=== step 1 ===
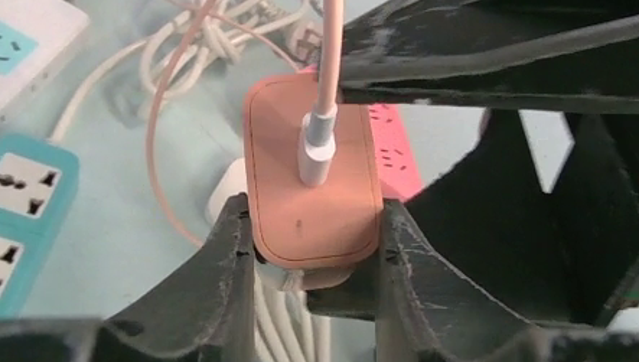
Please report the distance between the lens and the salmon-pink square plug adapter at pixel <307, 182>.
Around 125 mm
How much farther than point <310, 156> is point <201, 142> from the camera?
Around 331 mm
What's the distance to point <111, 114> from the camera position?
Around 431 mm
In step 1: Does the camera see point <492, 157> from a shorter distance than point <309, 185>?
No
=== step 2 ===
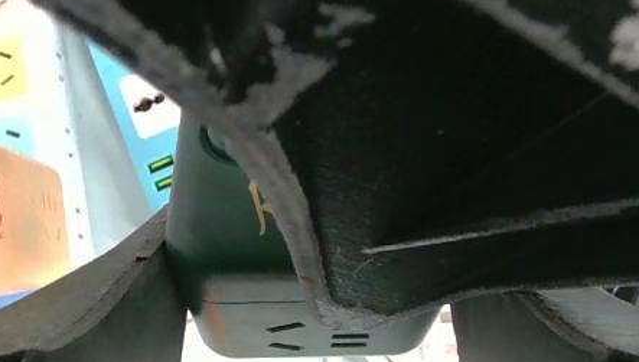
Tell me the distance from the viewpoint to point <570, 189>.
Around 62 mm
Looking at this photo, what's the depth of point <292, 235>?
Around 76 mm
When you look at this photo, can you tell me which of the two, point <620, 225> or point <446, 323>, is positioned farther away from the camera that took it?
Point <446, 323>
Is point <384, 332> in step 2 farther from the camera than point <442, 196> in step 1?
No
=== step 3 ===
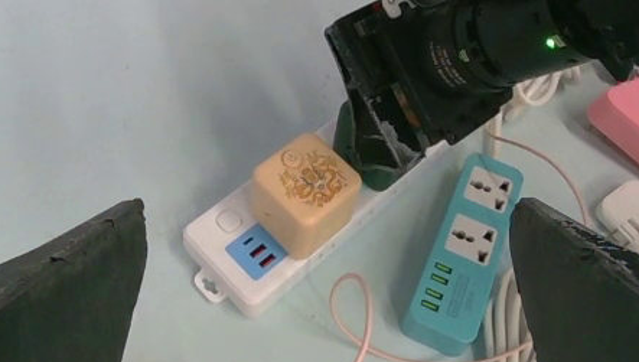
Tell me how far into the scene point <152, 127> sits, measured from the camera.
Around 526 mm
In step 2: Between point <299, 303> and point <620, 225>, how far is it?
Around 63 mm
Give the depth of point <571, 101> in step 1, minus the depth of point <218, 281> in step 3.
-328 mm
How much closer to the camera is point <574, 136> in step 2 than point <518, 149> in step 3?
491 mm
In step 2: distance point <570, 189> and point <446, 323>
Around 257 mm
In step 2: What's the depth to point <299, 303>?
Around 118 mm
